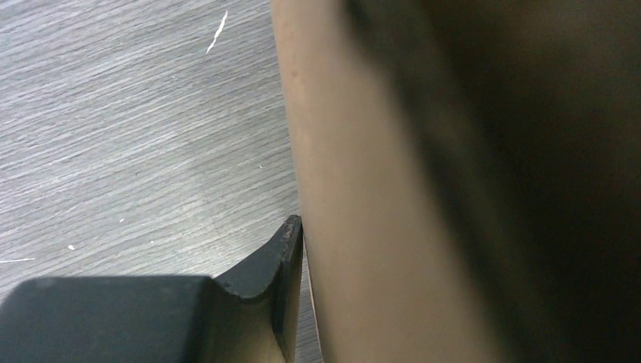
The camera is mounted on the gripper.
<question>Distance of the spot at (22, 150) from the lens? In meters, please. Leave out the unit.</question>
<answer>0.187</answer>
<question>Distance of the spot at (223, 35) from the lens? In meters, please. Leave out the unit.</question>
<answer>0.184</answer>
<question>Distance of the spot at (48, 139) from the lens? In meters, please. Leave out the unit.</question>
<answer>0.187</answer>
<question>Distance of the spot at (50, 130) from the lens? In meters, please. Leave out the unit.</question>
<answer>0.186</answer>
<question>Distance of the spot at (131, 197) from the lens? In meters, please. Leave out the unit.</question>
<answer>0.199</answer>
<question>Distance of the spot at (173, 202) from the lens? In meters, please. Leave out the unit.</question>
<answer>0.202</answer>
